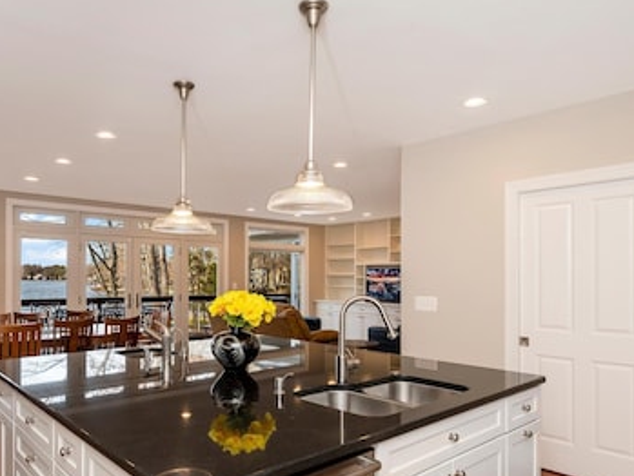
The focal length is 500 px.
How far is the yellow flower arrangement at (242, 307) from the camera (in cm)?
225.0
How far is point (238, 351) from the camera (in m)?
2.234
